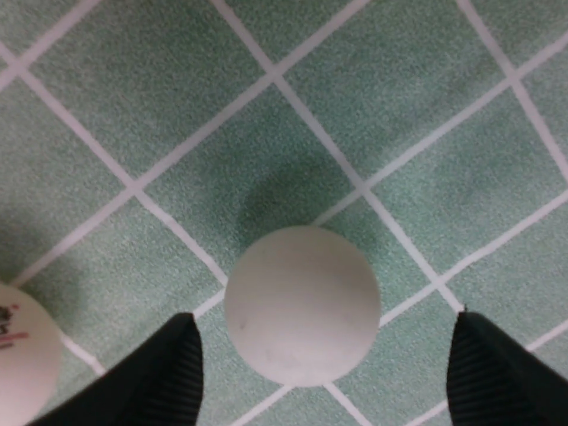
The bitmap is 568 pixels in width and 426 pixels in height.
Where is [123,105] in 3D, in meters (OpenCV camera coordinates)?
(-0.041, -0.028, 0.140)

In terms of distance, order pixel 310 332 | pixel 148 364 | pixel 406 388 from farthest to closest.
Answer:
pixel 406 388 > pixel 310 332 > pixel 148 364

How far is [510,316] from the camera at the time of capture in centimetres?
16.5

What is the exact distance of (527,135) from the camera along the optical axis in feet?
0.483

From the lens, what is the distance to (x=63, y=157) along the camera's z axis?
143 mm

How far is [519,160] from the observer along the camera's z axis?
0.149 metres

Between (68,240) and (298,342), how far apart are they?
7.2cm

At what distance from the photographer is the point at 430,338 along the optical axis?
0.166 metres

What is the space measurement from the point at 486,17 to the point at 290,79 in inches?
2.10

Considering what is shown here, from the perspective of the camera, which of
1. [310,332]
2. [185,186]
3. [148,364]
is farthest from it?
[185,186]

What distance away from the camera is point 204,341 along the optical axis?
16.3 centimetres

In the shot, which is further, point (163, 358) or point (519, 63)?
point (519, 63)

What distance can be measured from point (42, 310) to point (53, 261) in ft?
0.045

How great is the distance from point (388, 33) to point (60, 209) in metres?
0.098

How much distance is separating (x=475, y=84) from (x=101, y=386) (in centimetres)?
11.6

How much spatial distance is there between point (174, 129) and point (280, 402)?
9.2 centimetres

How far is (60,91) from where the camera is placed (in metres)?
0.138

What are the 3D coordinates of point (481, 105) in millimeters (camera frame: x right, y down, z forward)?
(54, -30, 144)

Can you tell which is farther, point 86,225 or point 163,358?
point 86,225

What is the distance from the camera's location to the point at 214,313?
16.0 cm

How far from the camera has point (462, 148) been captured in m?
0.148

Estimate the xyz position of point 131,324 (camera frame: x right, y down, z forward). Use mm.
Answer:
(-44, 33, 159)

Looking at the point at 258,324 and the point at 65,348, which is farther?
the point at 65,348
